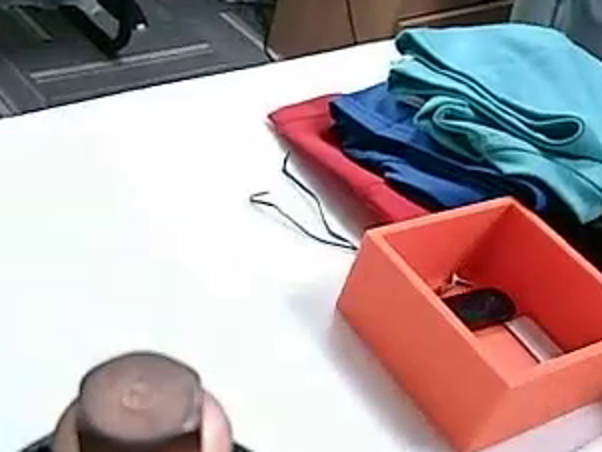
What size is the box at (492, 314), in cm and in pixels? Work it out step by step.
Physical size ≈ 11.5 cm
Edge pixels: (409, 221), (575, 407)
Size in pixels = √((575 - 409)² + (407 - 221)²) = 249 px
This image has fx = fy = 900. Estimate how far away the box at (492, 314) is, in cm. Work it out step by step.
Distance from the camera = focal length · physical size / size in pixels = 900 · 11.5 / 249 = 41.6 cm
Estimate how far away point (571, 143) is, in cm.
46.7
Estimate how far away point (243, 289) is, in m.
0.452
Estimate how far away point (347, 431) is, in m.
0.398
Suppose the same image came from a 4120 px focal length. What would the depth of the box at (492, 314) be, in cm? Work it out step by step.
Distance from the camera = focal length · physical size / size in pixels = 4120 · 11.5 / 249 = 190.3 cm
